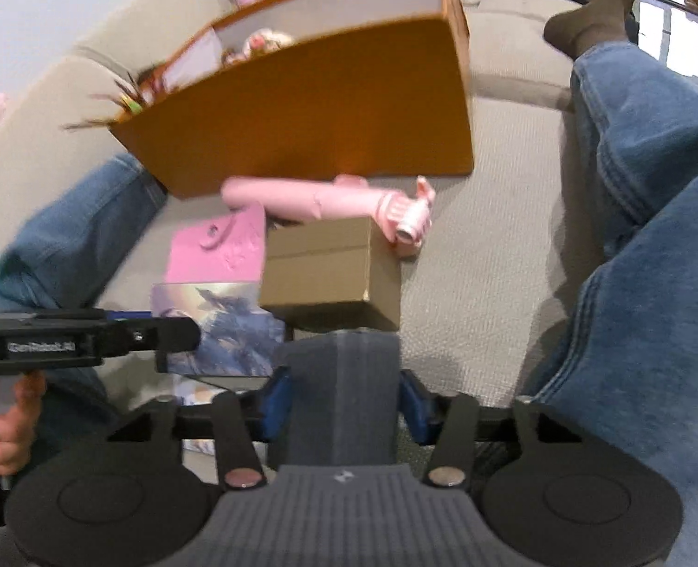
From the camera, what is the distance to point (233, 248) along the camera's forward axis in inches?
9.33

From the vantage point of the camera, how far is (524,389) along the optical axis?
0.495 ft

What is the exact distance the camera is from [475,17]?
33.4 cm

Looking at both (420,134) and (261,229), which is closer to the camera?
(420,134)

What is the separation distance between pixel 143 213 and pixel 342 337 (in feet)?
1.08

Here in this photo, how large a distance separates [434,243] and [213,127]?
18.0 cm

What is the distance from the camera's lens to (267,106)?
20.1 centimetres

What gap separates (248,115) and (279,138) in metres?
0.03

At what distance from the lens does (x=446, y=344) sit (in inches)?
7.11

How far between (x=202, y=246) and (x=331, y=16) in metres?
0.29

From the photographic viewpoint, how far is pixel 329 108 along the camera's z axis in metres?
0.20

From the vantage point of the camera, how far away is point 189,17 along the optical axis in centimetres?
44.7

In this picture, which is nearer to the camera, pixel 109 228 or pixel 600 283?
pixel 600 283

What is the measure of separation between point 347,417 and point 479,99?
0.927ft

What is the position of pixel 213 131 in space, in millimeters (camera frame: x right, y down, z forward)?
(-102, -116, 231)

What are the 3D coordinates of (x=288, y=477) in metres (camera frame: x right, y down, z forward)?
(-0.011, 0.035, 0.055)

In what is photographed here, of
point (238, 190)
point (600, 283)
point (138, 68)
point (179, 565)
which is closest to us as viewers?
point (179, 565)

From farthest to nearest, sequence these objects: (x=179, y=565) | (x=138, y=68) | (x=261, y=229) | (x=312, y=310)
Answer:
(x=138, y=68) → (x=261, y=229) → (x=312, y=310) → (x=179, y=565)

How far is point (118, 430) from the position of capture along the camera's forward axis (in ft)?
0.21

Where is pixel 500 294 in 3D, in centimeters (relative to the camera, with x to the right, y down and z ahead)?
(8.5, 0.6, 18.1)

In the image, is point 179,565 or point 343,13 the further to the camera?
point 343,13

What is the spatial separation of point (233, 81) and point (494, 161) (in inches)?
7.28

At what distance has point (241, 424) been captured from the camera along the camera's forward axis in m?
0.08
